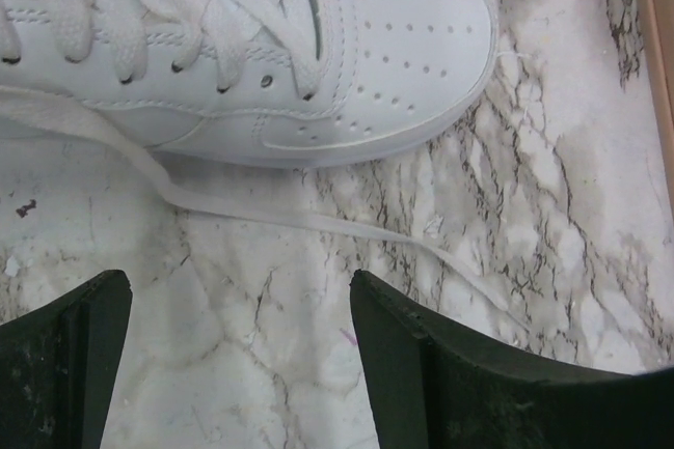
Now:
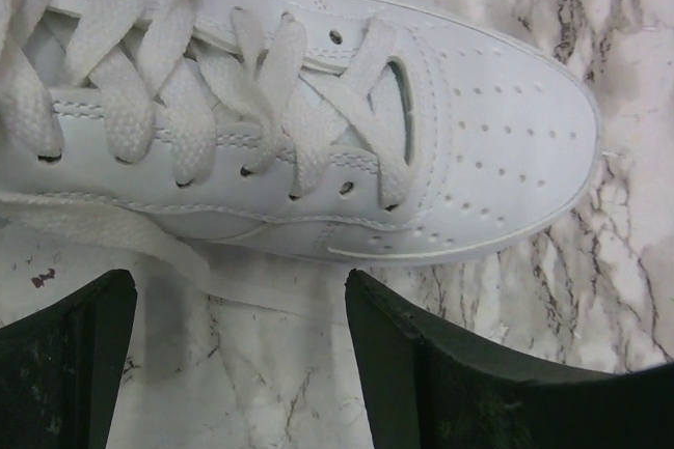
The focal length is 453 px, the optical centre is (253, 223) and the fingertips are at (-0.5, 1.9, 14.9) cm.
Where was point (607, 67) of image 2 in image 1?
out of view
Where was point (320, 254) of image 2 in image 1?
[261, 153]
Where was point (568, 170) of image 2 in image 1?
[467, 61]
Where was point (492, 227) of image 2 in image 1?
[405, 115]
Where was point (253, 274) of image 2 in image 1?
[213, 186]
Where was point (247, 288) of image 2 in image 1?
[209, 199]
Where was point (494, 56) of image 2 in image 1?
out of view
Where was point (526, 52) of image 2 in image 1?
out of view
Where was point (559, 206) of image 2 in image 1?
[463, 94]
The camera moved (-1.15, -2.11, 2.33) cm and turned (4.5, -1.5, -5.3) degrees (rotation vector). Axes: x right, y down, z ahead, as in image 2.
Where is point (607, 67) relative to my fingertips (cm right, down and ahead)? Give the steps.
Match in image 1: out of view, so can't triangulate
Estimated depth ≈ 19.0 cm
Right of the camera ≈ 15.1 cm
Down from the camera ≈ -6.6 cm
From the fingertips = (right, down, depth) − fingertips = (15.1, -6.6, 19.0) − (-0.5, 1.9, 14.9) = (15.6, -8.5, 4.1) cm
Between the fingers? no
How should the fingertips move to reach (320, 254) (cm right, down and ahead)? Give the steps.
Match in image 1: (261, 153)
Lens distortion: small
With the camera's turn undone = (261, 153) rotated by (-4.5, 1.5, 5.3) degrees = (277, 191)
Shift in y = 191 − 254 = -63 px
Pixels from centre = 191 − 223 = -32 px
Depth = (focal length × move down − pixels from centre × move ahead) / shift = (453 × (-2.11) − (-32) × 2.33) / (-63) = (-955.83 − (-74.56)) / (-63) = -881.27 / (-63) = 14.0 cm
Right of the camera = (x − centre x) × depth / focal length = (320 − 253) × 14.0 / 453 = 2.1 cm
Down from the camera = (y − centre y) × depth / focal length = (254 − 223) × 14.0 / 453 = 1.0 cm
From the fingertips = (right, down, depth) − fingertips = (2.1, 1.0, 14.0) − (-0.5, 1.9, 14.9) = (2.6, -0.9, -0.9) cm
Between the fingers? maybe
